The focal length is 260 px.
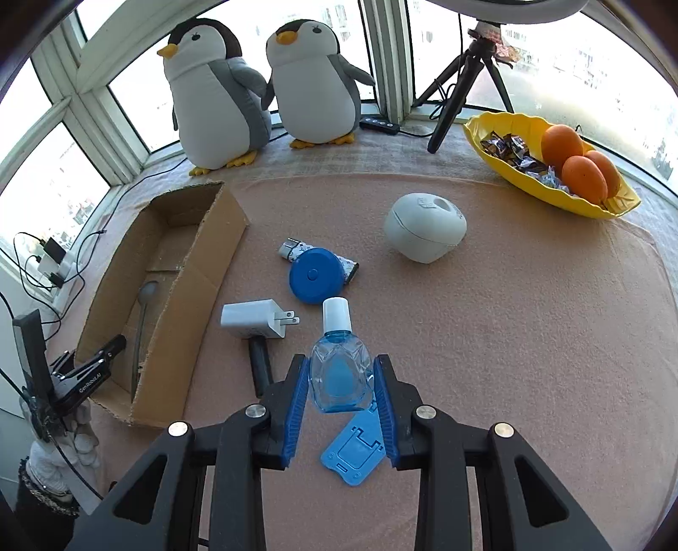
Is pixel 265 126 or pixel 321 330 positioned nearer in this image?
pixel 321 330

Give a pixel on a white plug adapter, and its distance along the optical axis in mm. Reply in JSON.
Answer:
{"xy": [254, 324], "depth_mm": 194}

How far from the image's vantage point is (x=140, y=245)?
285 mm

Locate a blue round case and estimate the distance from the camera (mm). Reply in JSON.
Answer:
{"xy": [315, 275], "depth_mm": 221}

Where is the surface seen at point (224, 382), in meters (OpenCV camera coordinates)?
(-0.103, 0.079, 0.209)

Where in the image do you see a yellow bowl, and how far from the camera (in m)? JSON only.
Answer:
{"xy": [500, 148], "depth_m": 0.247}

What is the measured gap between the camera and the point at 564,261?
0.20 m

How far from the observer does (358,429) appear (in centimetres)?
17.0

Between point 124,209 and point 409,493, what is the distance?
72.2 centimetres

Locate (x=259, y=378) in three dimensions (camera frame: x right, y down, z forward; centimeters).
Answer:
(-6.3, 6.7, 19.2)

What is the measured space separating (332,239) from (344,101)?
0.707 feet

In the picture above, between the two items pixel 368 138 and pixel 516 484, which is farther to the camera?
pixel 368 138

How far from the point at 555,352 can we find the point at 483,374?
7.7 centimetres

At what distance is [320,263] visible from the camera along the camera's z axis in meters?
0.22

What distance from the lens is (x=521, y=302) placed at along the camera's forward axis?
194 millimetres

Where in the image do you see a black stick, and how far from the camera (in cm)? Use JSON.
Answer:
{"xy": [259, 366], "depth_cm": 19.7}

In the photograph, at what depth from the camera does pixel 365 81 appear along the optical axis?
0.27 metres

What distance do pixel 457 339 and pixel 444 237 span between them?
0.08 meters

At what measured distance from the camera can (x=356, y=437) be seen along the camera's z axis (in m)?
0.17

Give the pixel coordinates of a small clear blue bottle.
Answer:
[339,364]

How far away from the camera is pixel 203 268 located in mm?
221

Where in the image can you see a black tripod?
(462, 80)

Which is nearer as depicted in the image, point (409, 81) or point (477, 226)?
point (477, 226)
